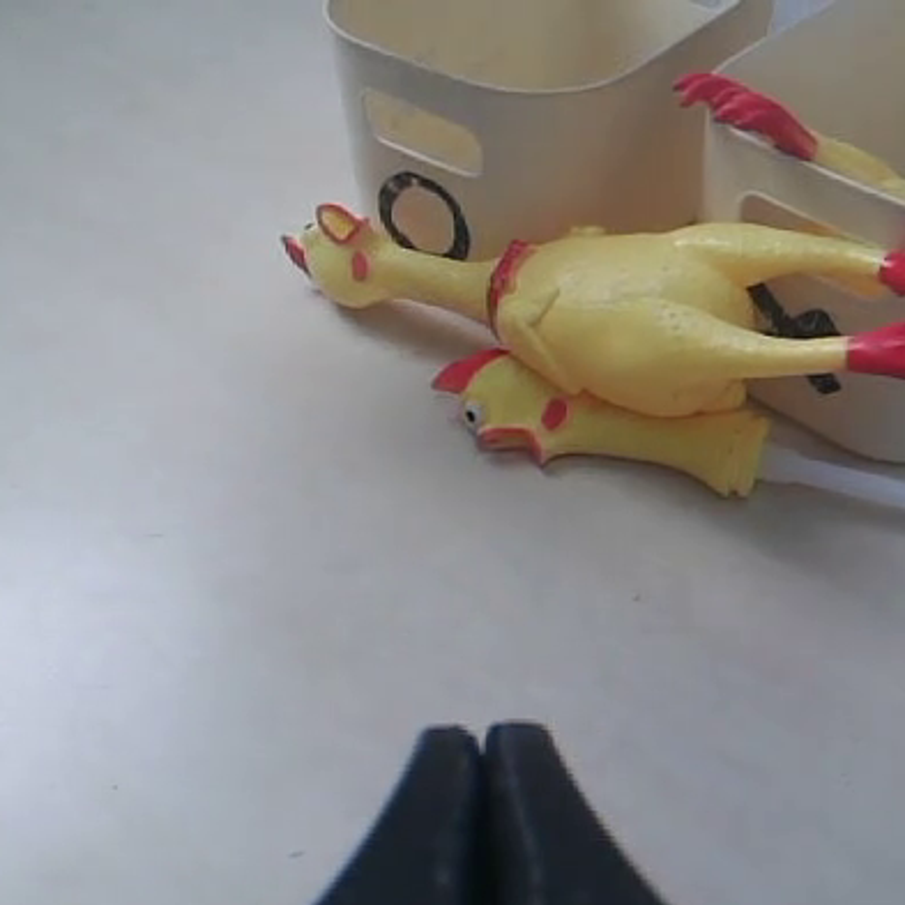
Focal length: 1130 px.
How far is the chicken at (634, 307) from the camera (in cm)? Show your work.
Physical span ~ 8.1 cm
Opposite edges: (630, 410), (638, 233)
Apparent span = sqrt((638 - 630)**2 + (410 - 233)**2) = 177 px
Depth = focal length * physical span / apparent span = 1130 * 8.1 / 177 = 51.7 cm
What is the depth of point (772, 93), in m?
0.558
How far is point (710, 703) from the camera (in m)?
0.456
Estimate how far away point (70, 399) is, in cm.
59.5
